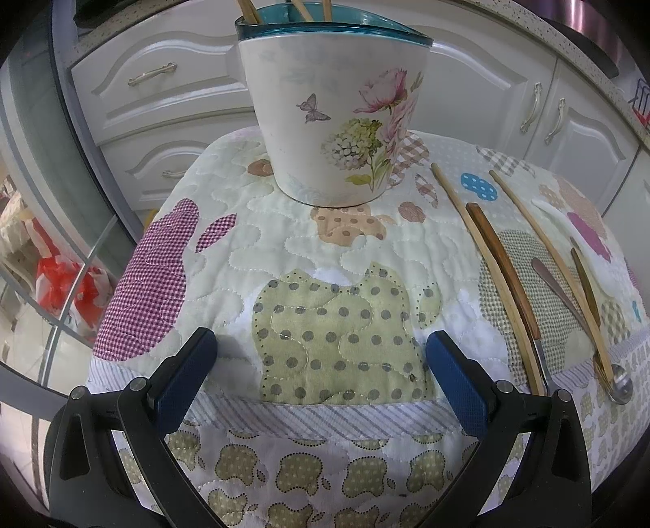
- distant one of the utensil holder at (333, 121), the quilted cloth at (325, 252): quilted cloth
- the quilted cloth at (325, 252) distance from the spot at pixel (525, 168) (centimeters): 30
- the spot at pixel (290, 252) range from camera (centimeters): 14
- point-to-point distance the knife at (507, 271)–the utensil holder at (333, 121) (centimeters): 14
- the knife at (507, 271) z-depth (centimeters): 13
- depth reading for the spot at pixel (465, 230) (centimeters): 16
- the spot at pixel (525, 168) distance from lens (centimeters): 23
